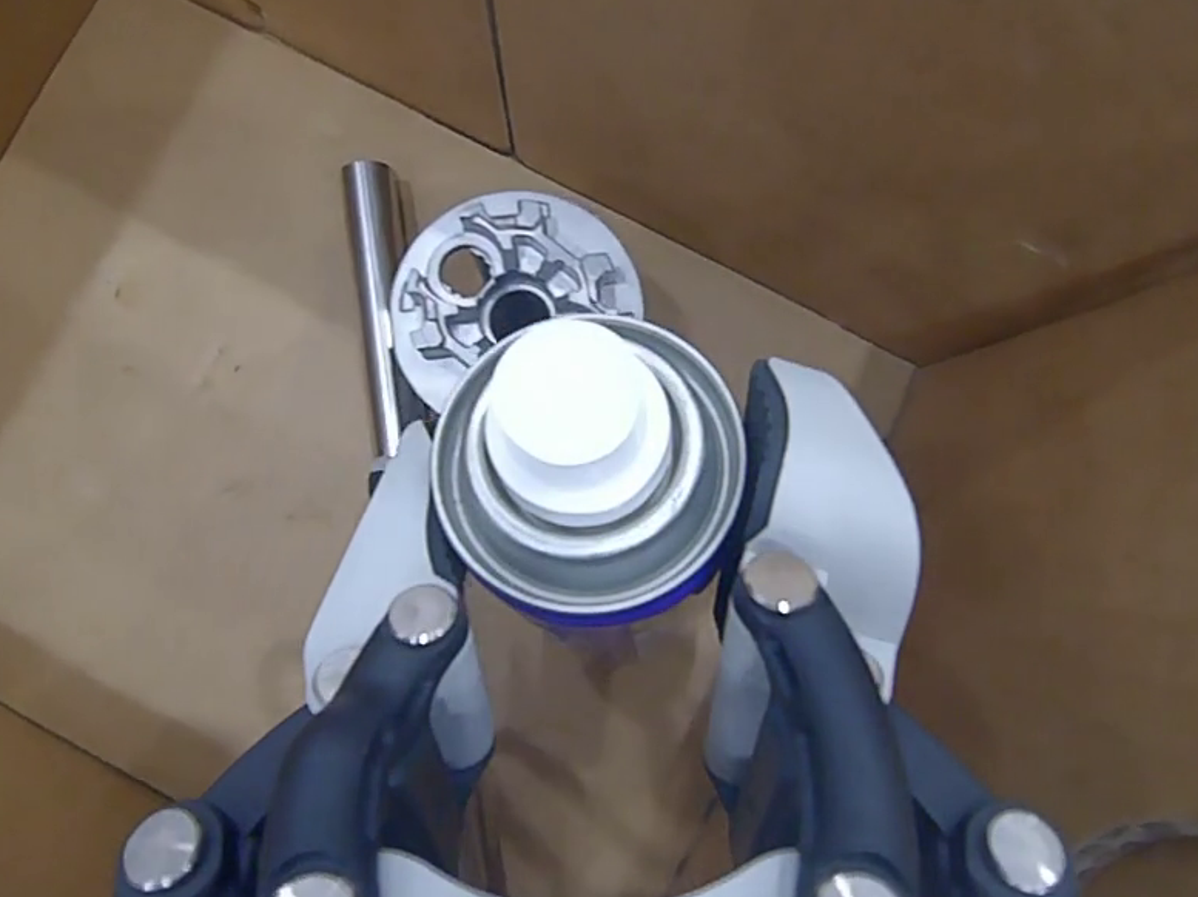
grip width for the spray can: 0.04m.
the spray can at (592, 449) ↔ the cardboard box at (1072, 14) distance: 0.08m.
